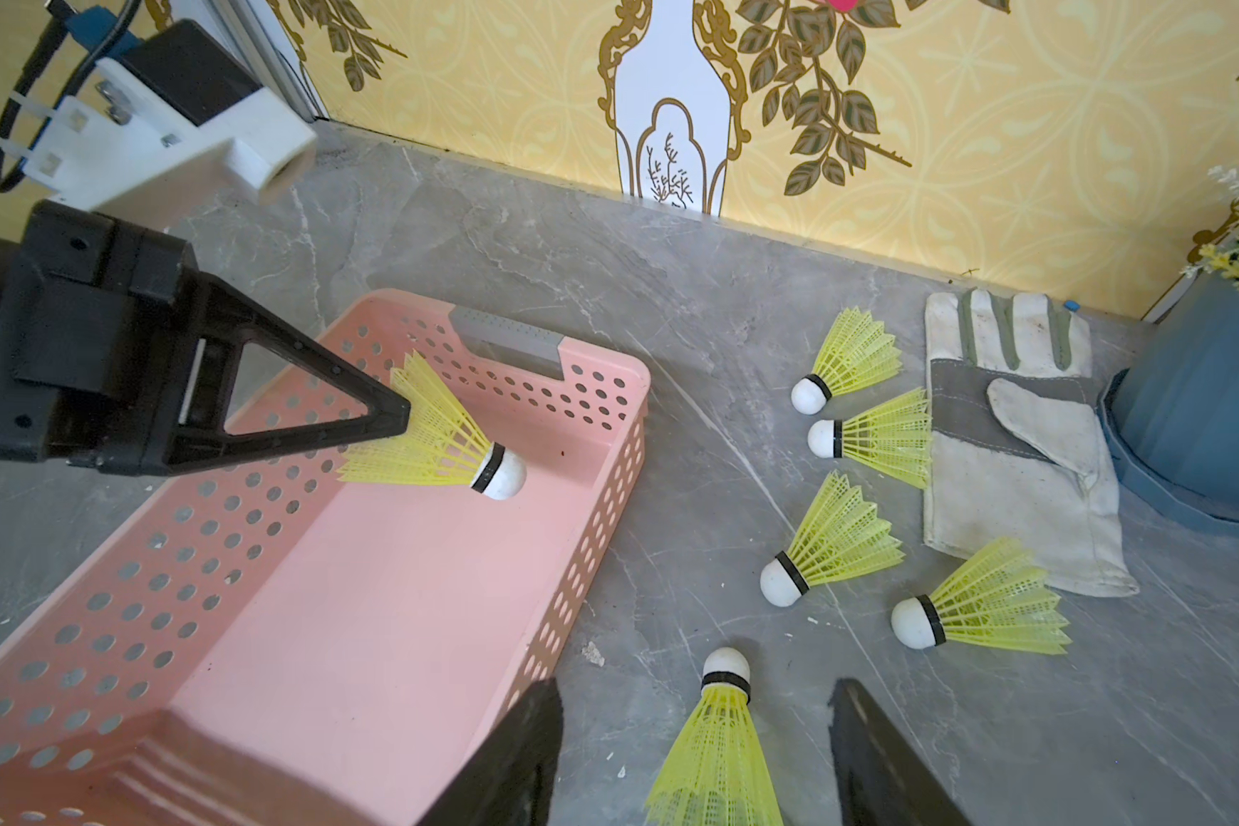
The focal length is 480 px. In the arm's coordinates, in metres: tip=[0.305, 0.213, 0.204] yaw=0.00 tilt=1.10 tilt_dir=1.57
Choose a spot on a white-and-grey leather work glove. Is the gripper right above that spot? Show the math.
White-and-grey leather work glove: pixel (1024, 459)
Where the gripper would land: (687, 770)
Error right in the image ≈ 0.251 m
Error up in the image ≈ 0.185 m
Image right, in the arm's axes = (cos(yaw), sin(yaw)) = (cos(0.00), sin(0.00)) = (1.000, 0.000)
Image up, in the arm's axes = (-sin(yaw), cos(yaw)) = (0.000, 1.000)
Move = error right · image right + error up · image up = 0.251 · (1.000, 0.000) + 0.185 · (0.000, 1.000) = (0.251, 0.185) m
Goal = tip + move = (0.305, 0.213) + (0.251, 0.185) = (0.556, 0.398) m
Distance to move = √(0.251² + 0.185²) = 0.312 m
Lined up (within 0.02 m)? 0.312 ≥ 0.02, so no
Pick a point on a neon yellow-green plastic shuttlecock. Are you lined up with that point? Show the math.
Neon yellow-green plastic shuttlecock: pixel (444, 445)
Where the gripper would land: (687, 770)
Error right in the image ≈ -0.124 m
Error up in the image ≈ 0.123 m
Image right, in the arm's axes = (cos(yaw), sin(yaw)) = (cos(0.00), sin(0.00)) = (1.000, 0.000)
Image up, in the arm's axes = (-sin(yaw), cos(yaw)) = (0.000, 1.000)
Move = error right · image right + error up · image up = -0.124 · (1.000, 0.000) + 0.123 · (0.000, 1.000) = (-0.124, 0.123) m
Goal = tip + move = (0.305, 0.213) + (-0.124, 0.123) = (0.181, 0.336) m
Distance to move = √((-0.124)² + 0.123²) = 0.175 m
Lined up (within 0.02 m)? 0.175 ≥ 0.02, so no
